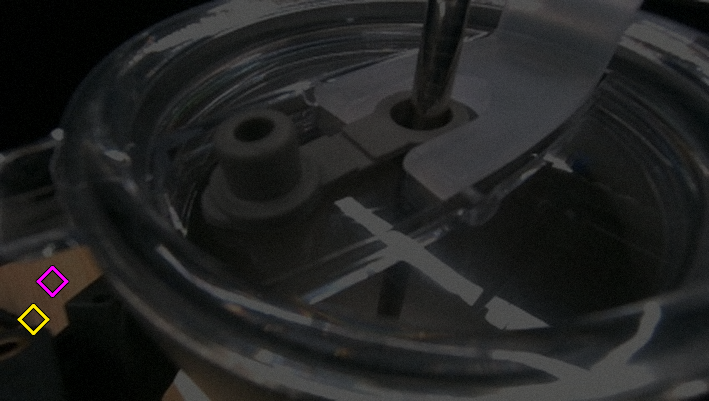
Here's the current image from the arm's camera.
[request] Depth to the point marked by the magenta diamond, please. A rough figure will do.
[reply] 47 cm
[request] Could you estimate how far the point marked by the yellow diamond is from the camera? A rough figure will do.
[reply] 43 cm
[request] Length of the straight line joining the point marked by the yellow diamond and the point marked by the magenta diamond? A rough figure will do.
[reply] 5 cm
